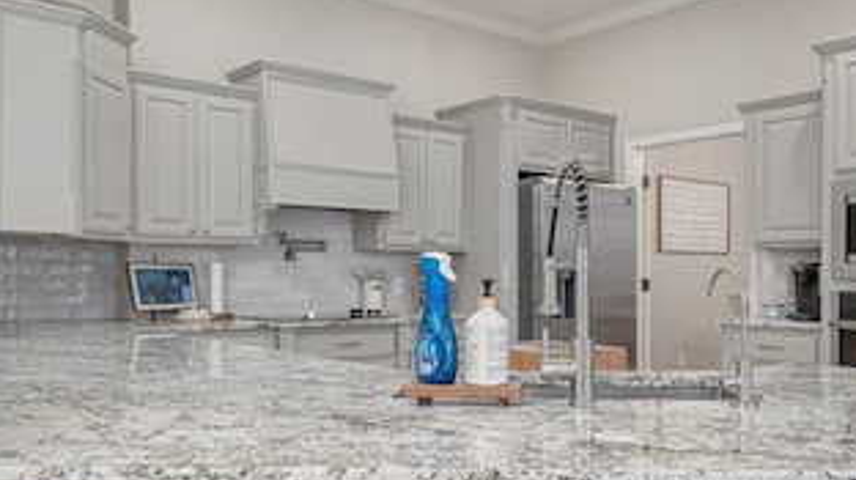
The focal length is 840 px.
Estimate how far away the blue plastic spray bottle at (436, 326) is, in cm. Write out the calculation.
Opposite edges: (436, 252), (436, 384)
True size ≈ 23.9 cm
Apparent size = 384 - 252 = 132 px
Depth = focal length × true size / apparent size = 840 × 23.9 / 132 = 152.1 cm
